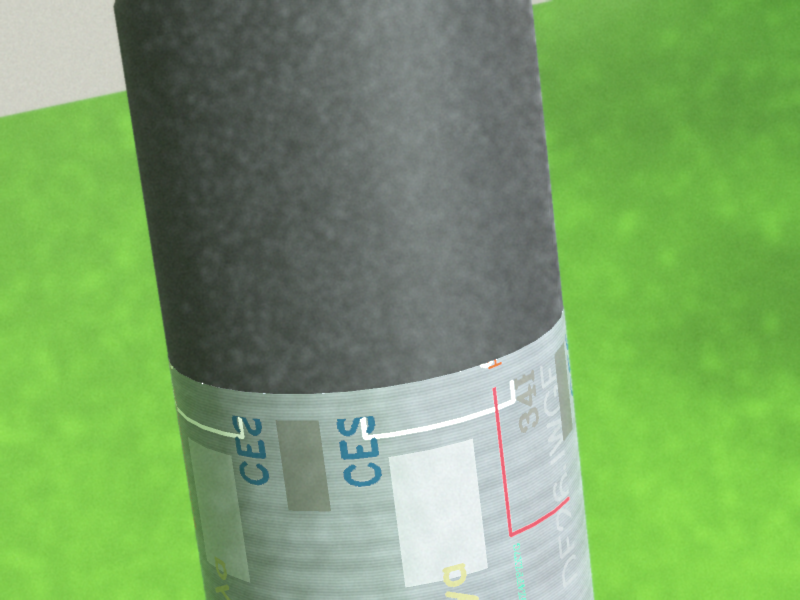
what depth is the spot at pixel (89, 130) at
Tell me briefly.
Depth: 4.64 m.
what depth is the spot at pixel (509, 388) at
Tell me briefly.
Depth: 0.47 m.
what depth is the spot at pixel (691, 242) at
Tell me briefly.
Depth: 3.30 m.
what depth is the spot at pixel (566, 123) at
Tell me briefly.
Depth: 4.17 m.
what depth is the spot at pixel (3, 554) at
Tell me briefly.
Depth: 2.45 m.
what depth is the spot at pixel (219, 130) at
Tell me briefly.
Depth: 0.44 m.
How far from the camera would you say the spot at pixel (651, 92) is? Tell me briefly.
4.34 m from the camera.
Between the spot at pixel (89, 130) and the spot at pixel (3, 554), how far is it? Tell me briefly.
My estimate is 2.29 m.
